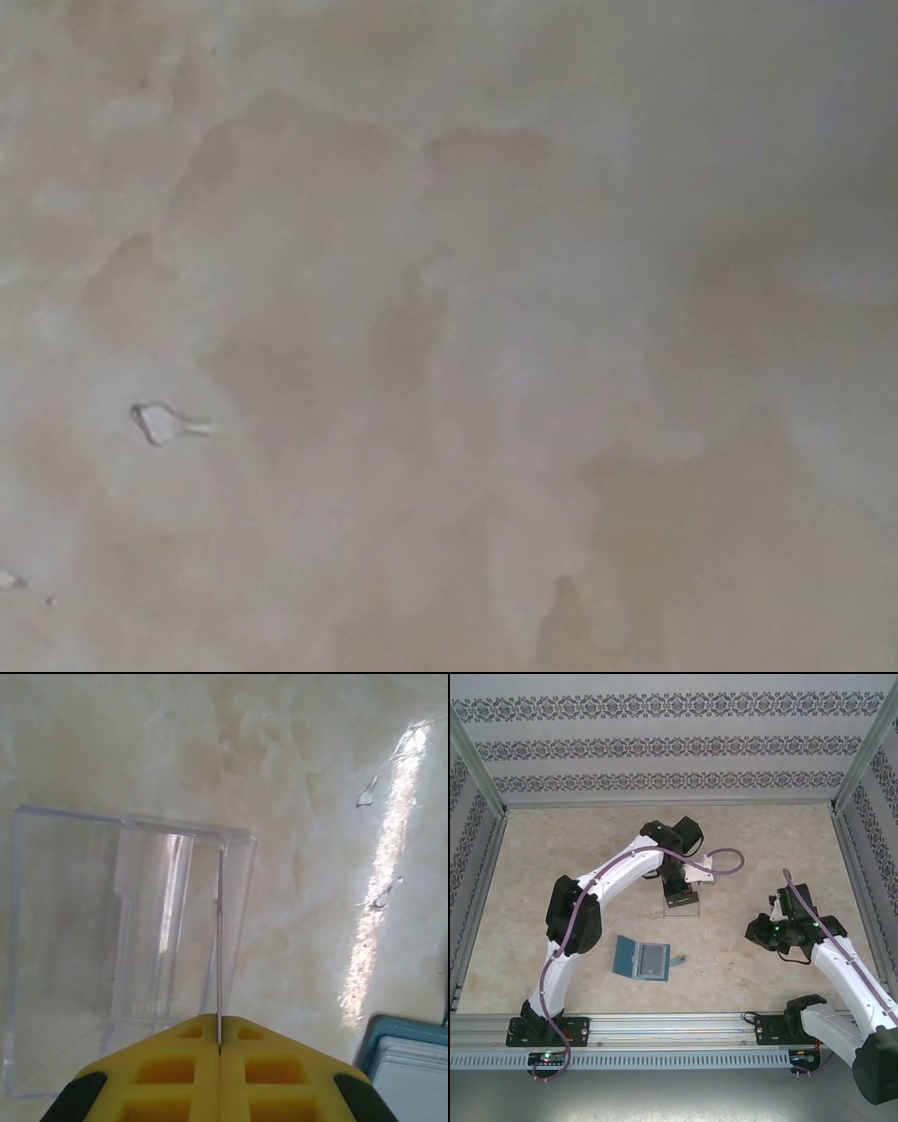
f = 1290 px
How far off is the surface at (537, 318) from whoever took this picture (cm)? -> The camera is separated from the surface at (537, 318) by 17.9 cm.
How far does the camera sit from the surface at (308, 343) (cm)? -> Relative to the camera, the surface at (308, 343) sits at a depth of 19.7 cm.
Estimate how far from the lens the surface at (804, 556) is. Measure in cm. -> The surface at (804, 556) has a depth from the camera of 16.4 cm.
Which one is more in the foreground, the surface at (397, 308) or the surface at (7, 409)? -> Weighing the surface at (397, 308) against the surface at (7, 409) for camera distance, the nearer is the surface at (397, 308).
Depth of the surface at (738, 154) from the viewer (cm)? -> The surface at (738, 154) lies at roughly 16.5 cm from the camera.
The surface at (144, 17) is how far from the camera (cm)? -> Along the camera's viewing axis, the surface at (144, 17) is 20.7 cm out.
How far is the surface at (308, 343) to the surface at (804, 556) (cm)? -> Between the surface at (308, 343) and the surface at (804, 556), the distance is 7.9 cm.
